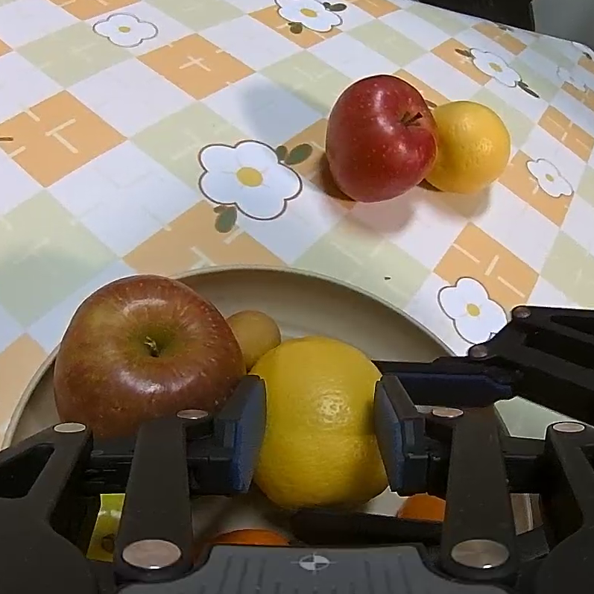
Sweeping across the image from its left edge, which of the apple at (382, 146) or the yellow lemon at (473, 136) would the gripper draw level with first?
the apple

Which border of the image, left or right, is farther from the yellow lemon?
left

